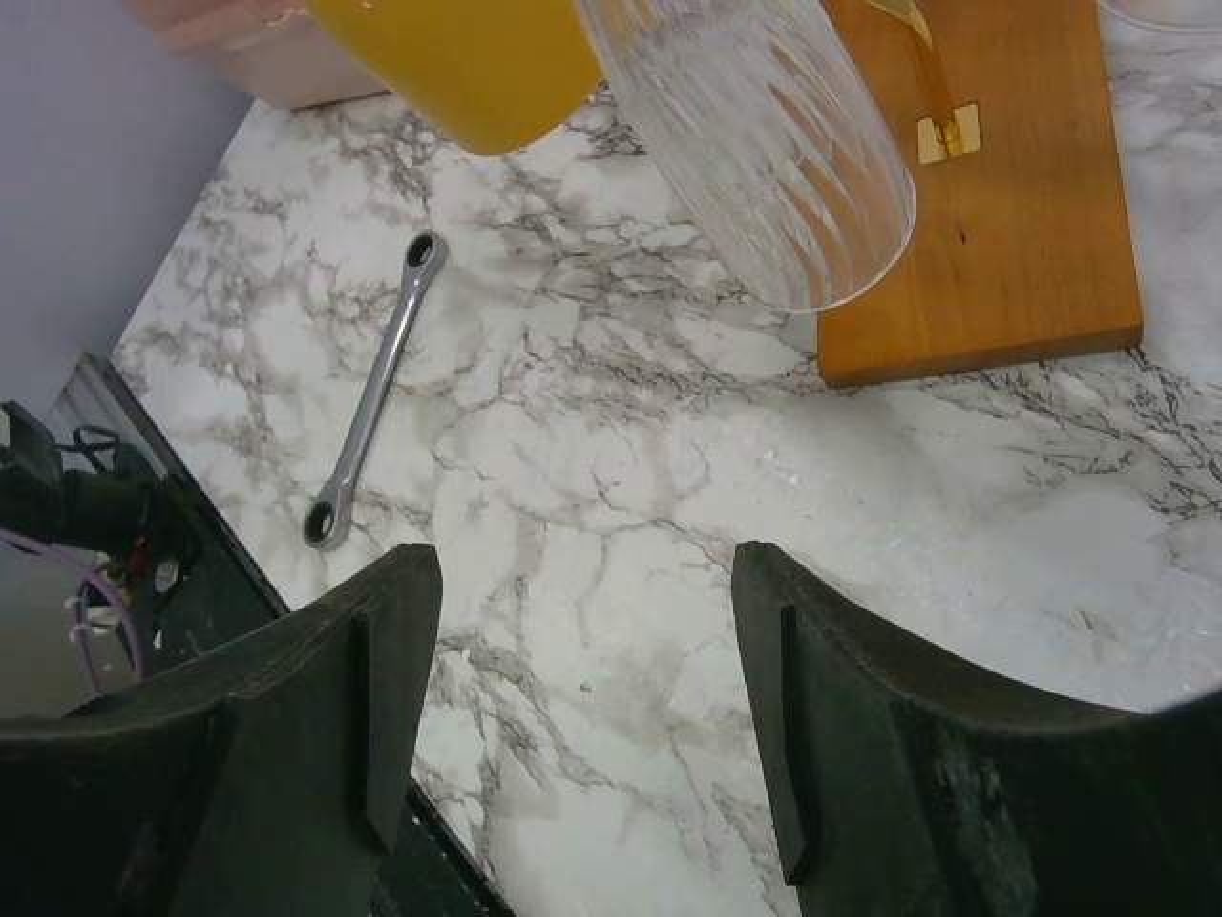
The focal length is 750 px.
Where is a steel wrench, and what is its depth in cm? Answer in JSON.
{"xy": [329, 516], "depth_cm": 51.5}
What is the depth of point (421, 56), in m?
0.204
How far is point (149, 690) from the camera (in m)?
0.079
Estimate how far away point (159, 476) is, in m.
0.649
